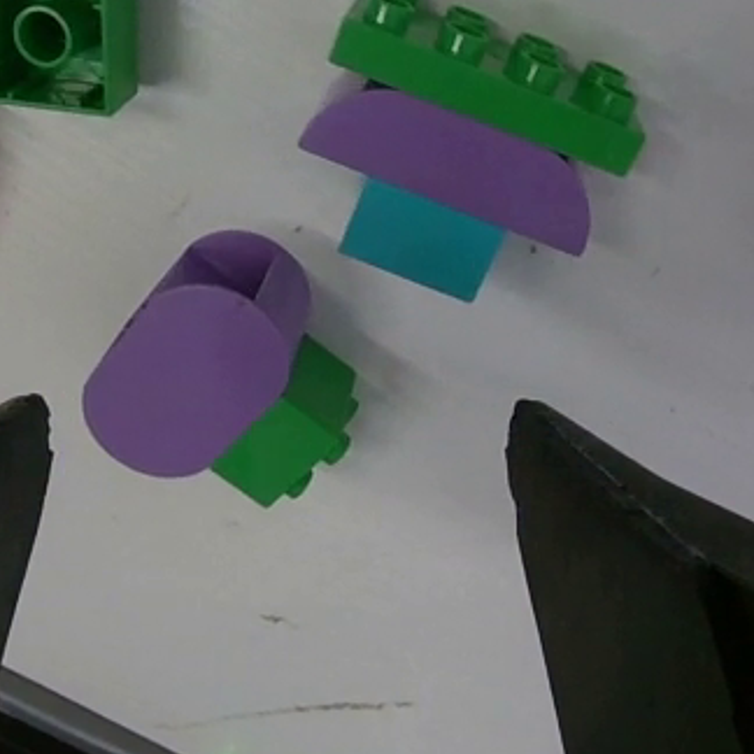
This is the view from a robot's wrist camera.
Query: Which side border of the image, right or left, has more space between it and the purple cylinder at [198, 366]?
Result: Right.
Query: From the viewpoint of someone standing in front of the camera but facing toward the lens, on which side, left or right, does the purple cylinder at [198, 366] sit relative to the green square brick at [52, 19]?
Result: Left.
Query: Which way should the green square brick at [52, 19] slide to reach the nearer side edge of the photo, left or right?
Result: Left.
